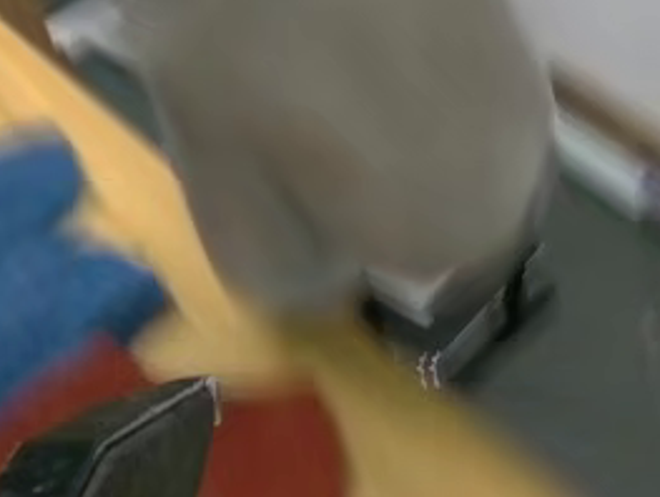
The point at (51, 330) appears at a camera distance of 36 cm.
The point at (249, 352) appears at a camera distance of 36 cm.
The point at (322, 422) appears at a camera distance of 33 cm.
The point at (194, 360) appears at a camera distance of 36 cm.
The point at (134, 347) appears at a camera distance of 36 cm.
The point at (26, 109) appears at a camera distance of 47 cm.
